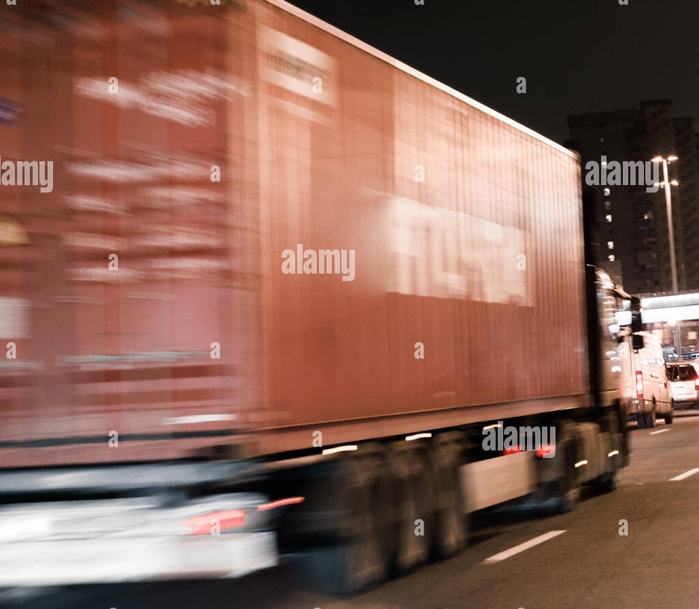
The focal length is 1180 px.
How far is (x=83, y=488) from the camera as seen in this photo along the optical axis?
704cm

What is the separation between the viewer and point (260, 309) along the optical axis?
23.3ft

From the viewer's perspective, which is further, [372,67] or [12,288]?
[372,67]

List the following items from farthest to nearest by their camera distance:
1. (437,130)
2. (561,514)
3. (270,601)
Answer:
(561,514), (437,130), (270,601)

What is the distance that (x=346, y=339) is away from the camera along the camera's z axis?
807cm

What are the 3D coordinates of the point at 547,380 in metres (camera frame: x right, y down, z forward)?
(2.04, 0.79, 12.24)

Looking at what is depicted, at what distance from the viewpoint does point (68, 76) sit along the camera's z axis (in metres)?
7.08

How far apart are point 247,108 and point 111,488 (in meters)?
2.42

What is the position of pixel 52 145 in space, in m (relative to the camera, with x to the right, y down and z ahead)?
(-1.79, -0.95, 7.06)

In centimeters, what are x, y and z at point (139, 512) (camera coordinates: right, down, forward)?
(-123, 122, 691)

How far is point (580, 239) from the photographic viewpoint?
13.7 metres

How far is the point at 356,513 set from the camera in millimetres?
7996

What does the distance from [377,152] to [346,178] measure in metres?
0.53

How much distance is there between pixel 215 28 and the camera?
701 cm

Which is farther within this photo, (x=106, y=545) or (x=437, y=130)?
(x=437, y=130)

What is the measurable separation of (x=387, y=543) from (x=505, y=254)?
3.56m

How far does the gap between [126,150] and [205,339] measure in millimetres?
1226

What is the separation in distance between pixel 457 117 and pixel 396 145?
1362 mm

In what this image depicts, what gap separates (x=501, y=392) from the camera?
35.8 ft

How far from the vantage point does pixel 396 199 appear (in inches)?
351

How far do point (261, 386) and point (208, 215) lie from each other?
1067 millimetres

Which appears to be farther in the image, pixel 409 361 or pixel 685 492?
pixel 685 492

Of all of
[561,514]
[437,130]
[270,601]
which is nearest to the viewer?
[270,601]
